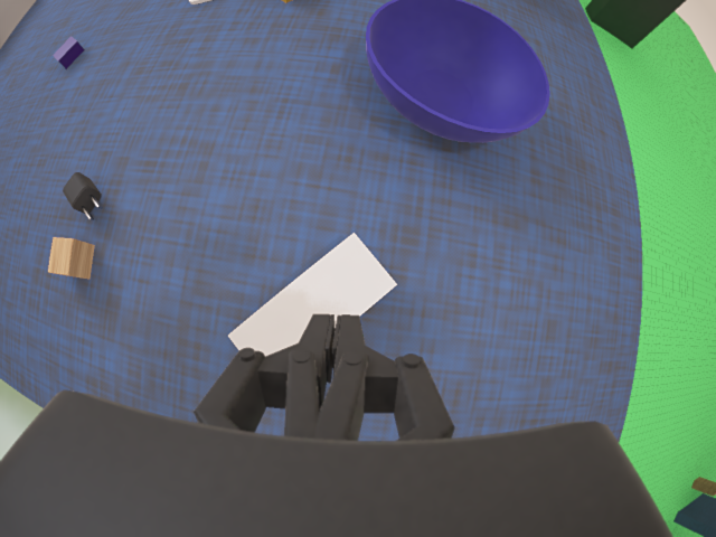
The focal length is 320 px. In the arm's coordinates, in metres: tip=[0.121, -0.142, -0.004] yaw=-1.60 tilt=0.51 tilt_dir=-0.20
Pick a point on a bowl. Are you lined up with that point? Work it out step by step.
Bowl: at (455, 69)
Where the gripper would land: (333, 320)
Offset right in the image ≈ 0.106 m
Offset up in the image ≈ 0.232 m
Image right, in the arm's axes = (cos(yaw), sin(yaw)) = (cos(-1.60), sin(-1.60)) = (-0.029, -1.000)
Image up, in the arm's axes = (-sin(yaw), cos(yaw)) = (1.000, -0.029)
Move = offset right × image right + offset up × image up = 0.106 × (-0.029, -1.000) + 0.232 × (1.000, -0.029) = (0.229, -0.113) m
New position = tip + move = (0.121, -0.142) + (0.229, -0.113) = (0.350, -0.255) m
Distance to move = √(0.229² + (-0.113)²) = 0.255 m
Lined up (within 0.02 m)? 0.255 ≥ 0.02, so no
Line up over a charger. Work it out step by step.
Charger: at (82, 194)
Where the gripper would land: (333, 320)
Offset right in the image ≈ -0.220 m
Offset up in the image ≈ 0.089 m
Image right, in the arm's axes = (cos(yaw), sin(yaw)) = (cos(-1.60), sin(-1.60)) = (-0.029, -1.000)
Image up, in the arm's axes = (-sin(yaw), cos(yaw)) = (1.000, -0.029)
Move = offset right × image right + offset up × image up = -0.220 × (-0.029, -1.000) + 0.089 × (1.000, -0.029) = (0.095, 0.217) m
New position = tip + move = (0.121, -0.142) + (0.095, 0.217) = (0.216, 0.075) m
Distance to move = √(0.095² + 0.217²) = 0.237 m
Lined up already (within 0.02 m)? 0.237 ≥ 0.02, so no
